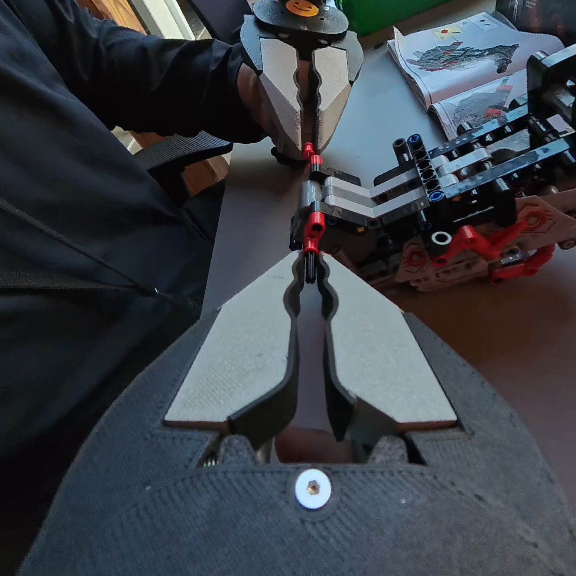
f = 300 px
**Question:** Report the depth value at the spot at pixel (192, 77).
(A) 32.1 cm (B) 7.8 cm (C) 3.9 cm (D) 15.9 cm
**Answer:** (A) 32.1 cm

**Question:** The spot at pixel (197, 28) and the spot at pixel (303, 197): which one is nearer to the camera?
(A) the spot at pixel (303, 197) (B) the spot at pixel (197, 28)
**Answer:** (A) the spot at pixel (303, 197)

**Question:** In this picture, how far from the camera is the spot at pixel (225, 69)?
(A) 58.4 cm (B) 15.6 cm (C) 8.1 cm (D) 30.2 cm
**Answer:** (D) 30.2 cm

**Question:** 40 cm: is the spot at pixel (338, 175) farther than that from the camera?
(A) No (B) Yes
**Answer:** (A) No

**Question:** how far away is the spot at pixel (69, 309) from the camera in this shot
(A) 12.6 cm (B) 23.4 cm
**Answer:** (B) 23.4 cm

